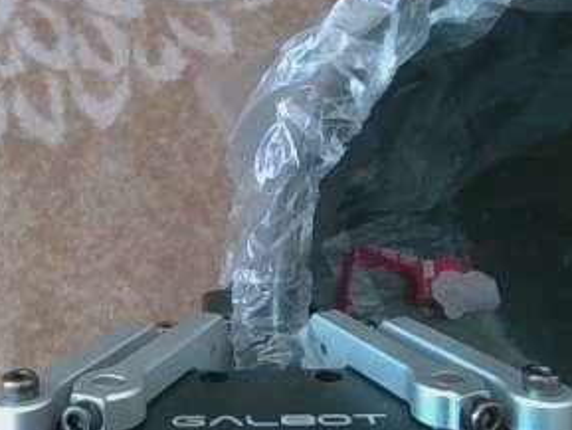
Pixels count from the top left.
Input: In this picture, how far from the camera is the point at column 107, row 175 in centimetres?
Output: about 48.7 cm
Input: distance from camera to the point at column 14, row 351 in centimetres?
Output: about 43.5 cm
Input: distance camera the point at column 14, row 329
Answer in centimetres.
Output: about 44.0 cm
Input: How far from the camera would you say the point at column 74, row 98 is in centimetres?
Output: about 50.5 cm
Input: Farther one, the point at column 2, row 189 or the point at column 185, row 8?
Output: the point at column 185, row 8
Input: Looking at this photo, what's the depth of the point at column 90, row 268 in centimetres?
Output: about 46.2 cm
